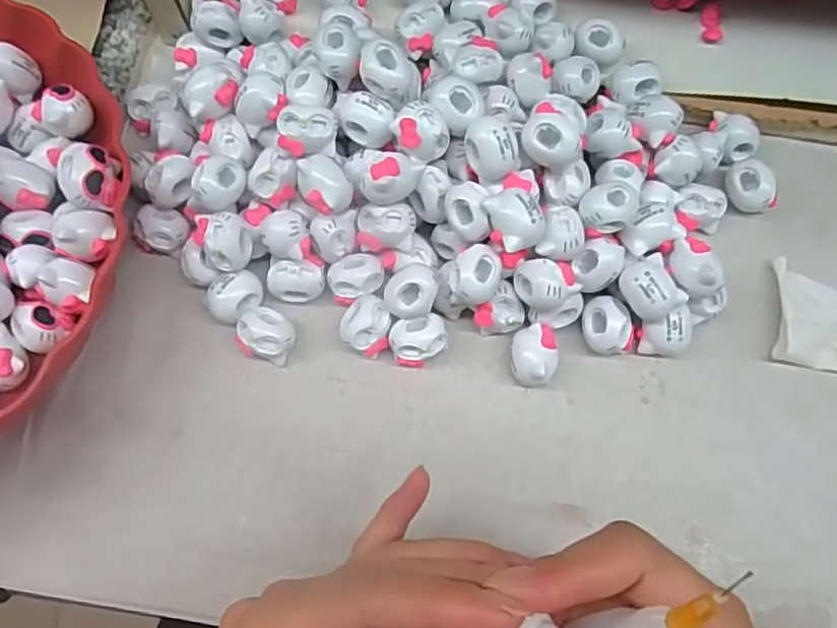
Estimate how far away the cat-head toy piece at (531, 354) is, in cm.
27.8
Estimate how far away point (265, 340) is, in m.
0.272
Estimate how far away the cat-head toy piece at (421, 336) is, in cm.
28.1
